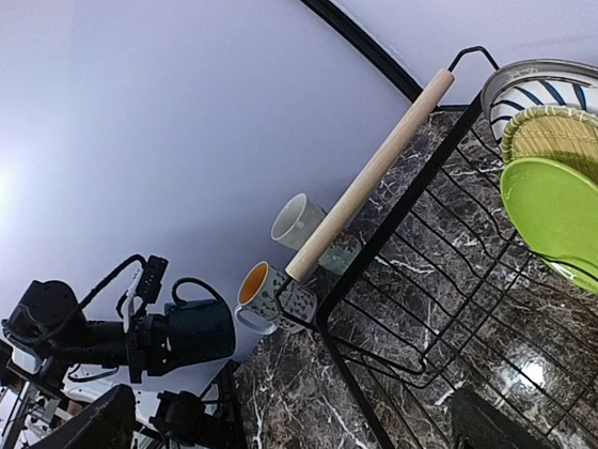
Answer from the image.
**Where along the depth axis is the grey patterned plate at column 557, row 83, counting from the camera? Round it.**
About 8in.

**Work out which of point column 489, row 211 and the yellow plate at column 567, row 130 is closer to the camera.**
The yellow plate at column 567, row 130.

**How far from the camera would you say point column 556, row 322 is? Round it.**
About 11in.

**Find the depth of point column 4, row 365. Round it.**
About 26in.

